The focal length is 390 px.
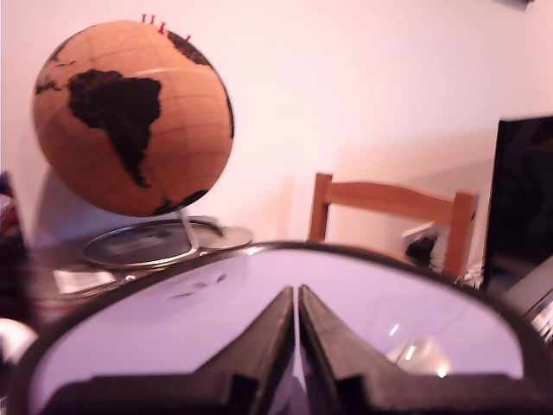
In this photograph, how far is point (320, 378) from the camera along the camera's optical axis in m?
0.09

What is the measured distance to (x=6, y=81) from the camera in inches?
22.12

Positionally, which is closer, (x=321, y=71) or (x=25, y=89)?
(x=25, y=89)

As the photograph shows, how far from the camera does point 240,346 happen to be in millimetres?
91

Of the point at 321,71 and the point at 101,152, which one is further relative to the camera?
the point at 321,71

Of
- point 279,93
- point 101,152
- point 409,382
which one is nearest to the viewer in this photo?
point 409,382

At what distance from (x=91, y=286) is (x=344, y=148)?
2.248 ft

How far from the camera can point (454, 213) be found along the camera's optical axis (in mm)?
604

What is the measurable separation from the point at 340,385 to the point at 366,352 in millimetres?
19

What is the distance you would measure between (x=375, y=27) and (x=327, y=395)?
1.00m

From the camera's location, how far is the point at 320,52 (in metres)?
0.87

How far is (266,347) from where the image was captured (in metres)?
0.09

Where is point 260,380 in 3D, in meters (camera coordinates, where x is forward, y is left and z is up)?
(0.076, 0.004, -0.034)

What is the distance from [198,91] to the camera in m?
0.45

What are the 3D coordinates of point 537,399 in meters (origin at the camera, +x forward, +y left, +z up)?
(0.052, -0.034, -0.026)

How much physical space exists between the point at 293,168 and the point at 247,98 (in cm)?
19.2

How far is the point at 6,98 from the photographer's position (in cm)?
56.7
